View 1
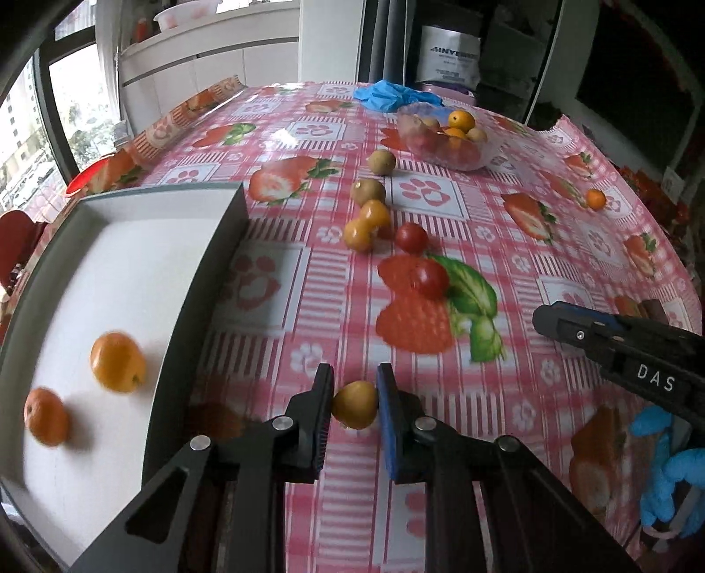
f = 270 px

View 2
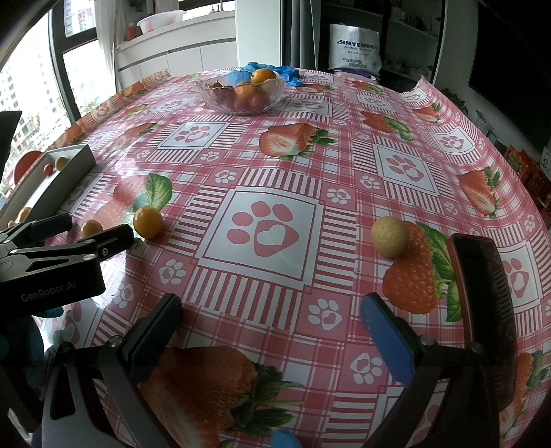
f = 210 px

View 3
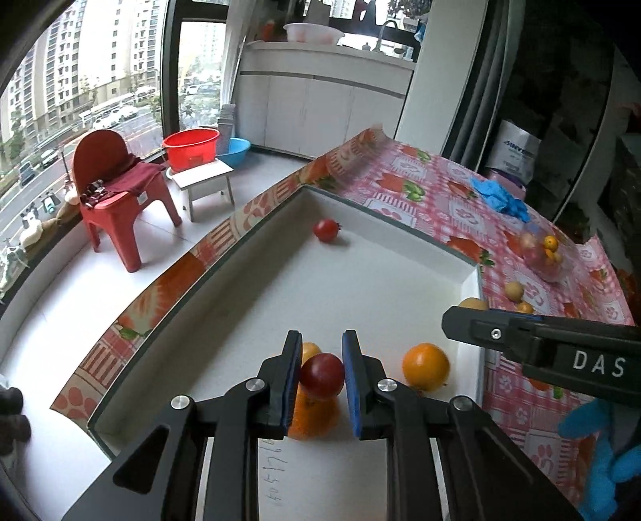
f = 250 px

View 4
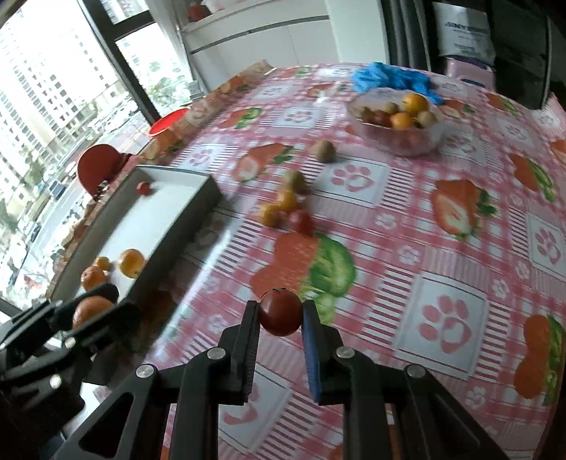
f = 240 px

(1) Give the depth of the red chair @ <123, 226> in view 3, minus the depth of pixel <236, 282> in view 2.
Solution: 580 mm
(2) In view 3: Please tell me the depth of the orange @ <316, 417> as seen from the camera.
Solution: 112 mm
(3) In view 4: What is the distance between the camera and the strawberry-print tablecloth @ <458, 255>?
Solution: 165 mm
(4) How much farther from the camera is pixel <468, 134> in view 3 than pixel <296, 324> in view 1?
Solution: 822 mm
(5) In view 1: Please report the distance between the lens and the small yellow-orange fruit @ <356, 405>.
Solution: 109 mm
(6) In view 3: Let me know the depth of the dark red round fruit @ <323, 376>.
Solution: 99 mm
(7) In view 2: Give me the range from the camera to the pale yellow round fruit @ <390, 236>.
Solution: 117 mm
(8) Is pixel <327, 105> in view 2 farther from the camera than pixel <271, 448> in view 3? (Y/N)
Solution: Y
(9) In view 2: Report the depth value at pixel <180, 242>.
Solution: 137 mm
